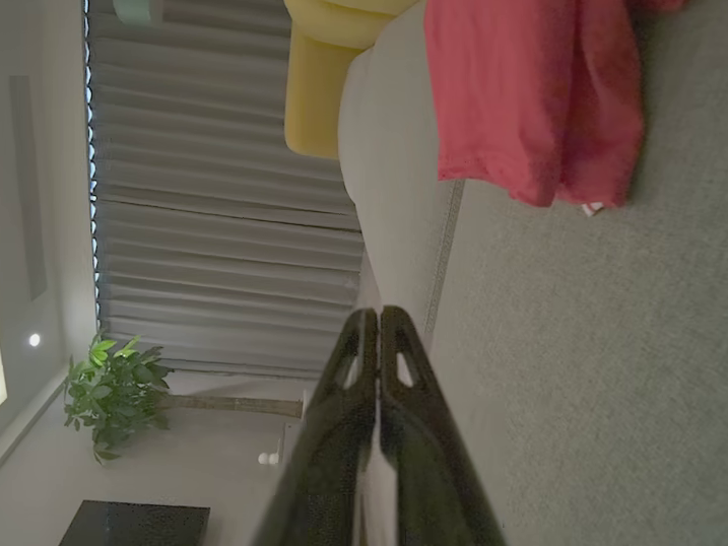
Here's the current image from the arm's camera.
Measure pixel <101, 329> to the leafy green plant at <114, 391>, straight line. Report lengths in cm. 106 centimeters.
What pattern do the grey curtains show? They show a series of parallel folds or pleats.
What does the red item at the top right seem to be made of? It seems to be made of soft fabric.
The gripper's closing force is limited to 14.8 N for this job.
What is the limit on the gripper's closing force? 14.8 N
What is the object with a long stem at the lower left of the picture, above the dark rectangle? A leafy green plant
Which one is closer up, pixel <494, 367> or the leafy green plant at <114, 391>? Pixel <494, 367>.
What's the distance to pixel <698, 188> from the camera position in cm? 15 centimeters.
